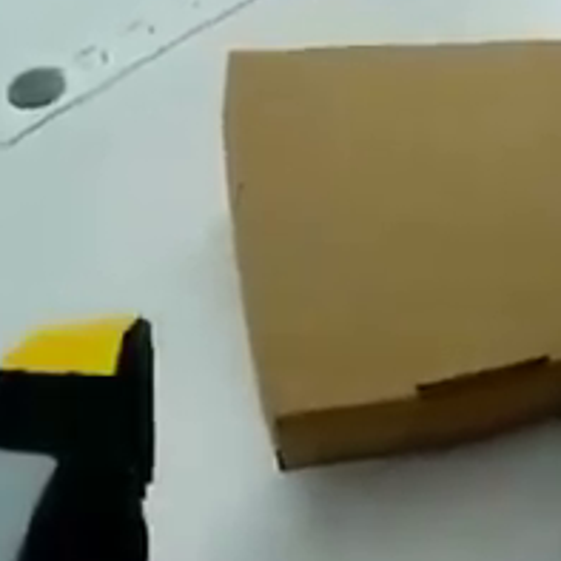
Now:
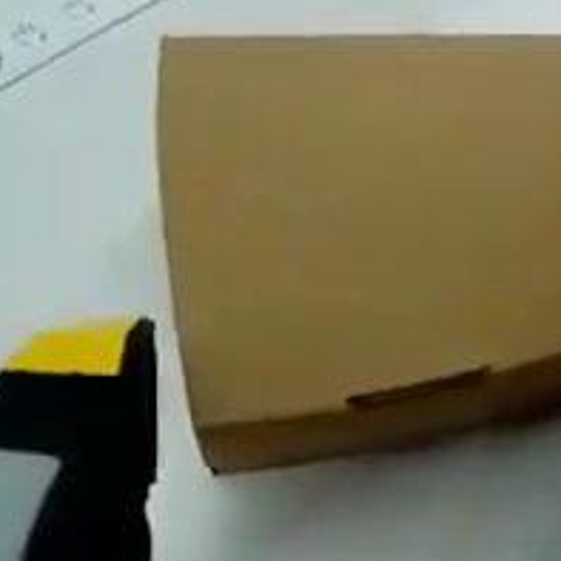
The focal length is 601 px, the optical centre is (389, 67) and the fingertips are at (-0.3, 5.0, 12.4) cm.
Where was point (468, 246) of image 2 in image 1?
[524, 242]
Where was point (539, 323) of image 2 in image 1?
out of view
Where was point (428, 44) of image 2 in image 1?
[486, 52]
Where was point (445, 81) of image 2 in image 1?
[502, 85]
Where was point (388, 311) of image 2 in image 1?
[449, 305]
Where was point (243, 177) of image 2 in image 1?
[311, 182]
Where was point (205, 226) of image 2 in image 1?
[272, 230]
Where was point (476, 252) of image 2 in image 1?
[533, 247]
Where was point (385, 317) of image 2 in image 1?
[446, 311]
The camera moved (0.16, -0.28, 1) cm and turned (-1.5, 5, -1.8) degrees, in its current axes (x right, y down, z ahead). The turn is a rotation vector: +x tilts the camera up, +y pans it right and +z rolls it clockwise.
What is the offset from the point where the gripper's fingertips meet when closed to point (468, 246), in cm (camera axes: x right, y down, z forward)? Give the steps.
Same point in image 1: (524, 242)
Lens distortion: too large to triangulate
Estimated depth: about 18.5 cm
Right of the camera: about 2.5 cm
Down from the camera: about 5.7 cm
Offset = (right, down, depth) - fingertips = (2.5, 5.7, 18.5) - (-0.3, 5.0, 12.4) = (2.8, 0.7, 6.1) cm
If I closed now, would that point be between the fingertips? no
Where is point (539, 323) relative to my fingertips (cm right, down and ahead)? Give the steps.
Same point in image 1: out of view, so can't triangulate
Estimated depth: about 16.7 cm
Right of the camera: about 4.6 cm
Down from the camera: about 7.8 cm
Offset = (right, down, depth) - fingertips = (4.6, 7.8, 16.7) - (-0.3, 5.0, 12.4) = (4.9, 2.8, 4.3) cm
If I closed now, would that point be between the fingertips? no
